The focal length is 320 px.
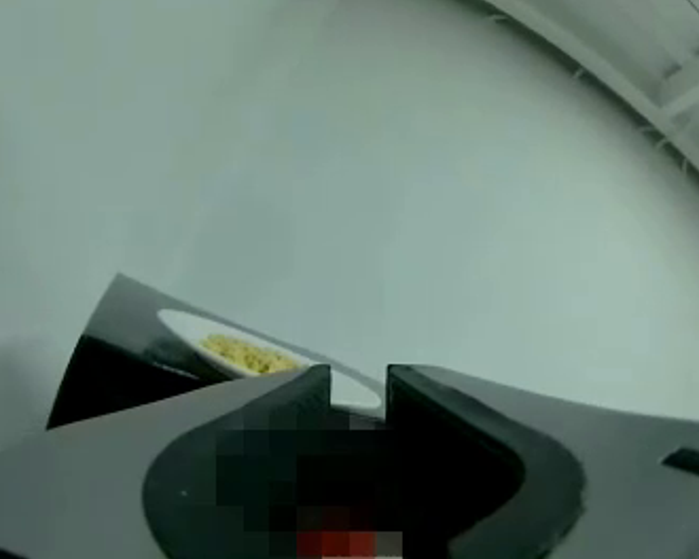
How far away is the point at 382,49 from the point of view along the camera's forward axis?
1029 mm

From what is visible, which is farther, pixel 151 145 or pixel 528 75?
pixel 528 75

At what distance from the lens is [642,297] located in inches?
47.83

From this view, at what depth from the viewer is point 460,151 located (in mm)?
1066

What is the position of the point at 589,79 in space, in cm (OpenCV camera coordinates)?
(132.0, -102.8, 124.6)

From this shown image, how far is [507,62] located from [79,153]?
1.607 meters

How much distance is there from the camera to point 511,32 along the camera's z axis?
117.5cm

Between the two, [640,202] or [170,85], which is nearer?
[170,85]

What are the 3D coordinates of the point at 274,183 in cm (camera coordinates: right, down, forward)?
(-23.2, -28.8, 92.7)

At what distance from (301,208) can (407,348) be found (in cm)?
53.7

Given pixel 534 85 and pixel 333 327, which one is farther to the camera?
pixel 534 85

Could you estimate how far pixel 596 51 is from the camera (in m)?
1.069

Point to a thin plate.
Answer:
[240, 350]

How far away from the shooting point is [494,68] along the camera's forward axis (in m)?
1.129

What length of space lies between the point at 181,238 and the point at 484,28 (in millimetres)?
1575

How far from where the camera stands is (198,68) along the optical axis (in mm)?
660

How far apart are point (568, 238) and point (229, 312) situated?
1.274 meters

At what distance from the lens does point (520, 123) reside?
1.129 metres
